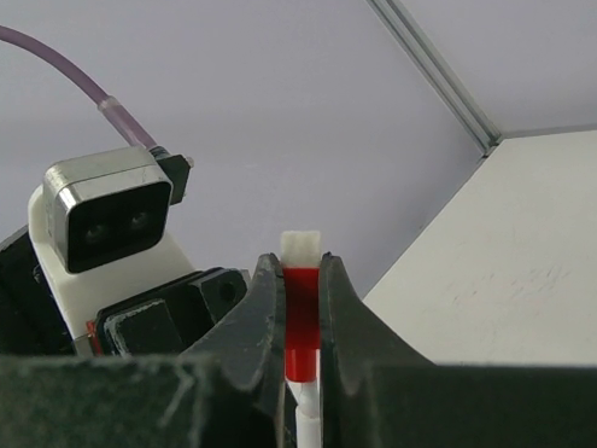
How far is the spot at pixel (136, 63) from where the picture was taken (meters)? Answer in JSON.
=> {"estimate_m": 0.696}
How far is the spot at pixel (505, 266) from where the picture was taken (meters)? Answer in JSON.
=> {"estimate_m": 0.565}
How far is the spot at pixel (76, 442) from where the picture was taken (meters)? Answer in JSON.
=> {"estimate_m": 0.032}
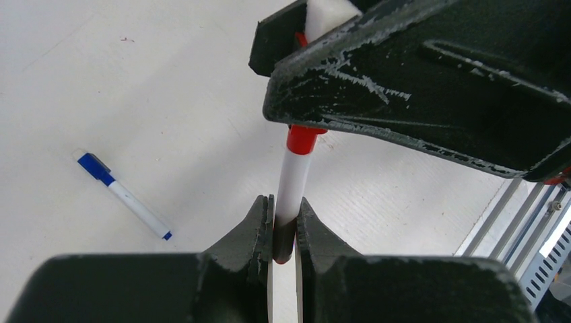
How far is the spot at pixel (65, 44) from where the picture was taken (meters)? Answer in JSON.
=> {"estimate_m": 0.264}
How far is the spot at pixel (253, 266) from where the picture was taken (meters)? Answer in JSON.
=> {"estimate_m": 0.064}
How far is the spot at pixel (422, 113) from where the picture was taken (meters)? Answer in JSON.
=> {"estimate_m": 0.071}
